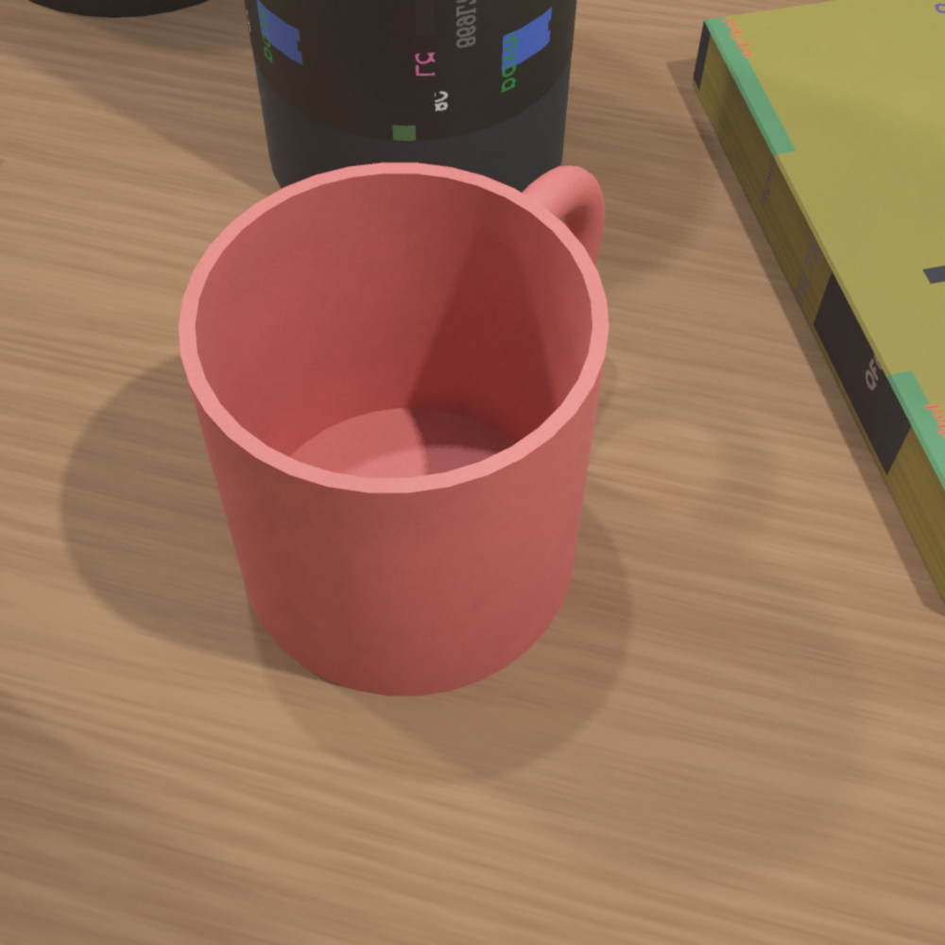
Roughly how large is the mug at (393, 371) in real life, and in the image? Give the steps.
Physical size ≈ 11.5 cm
Edge pixels: (393, 163), (393, 695)
Size in pixels = 695 − 163 = 532 px
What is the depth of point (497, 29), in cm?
31.4
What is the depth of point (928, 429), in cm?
30.6
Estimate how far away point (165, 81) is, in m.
0.41
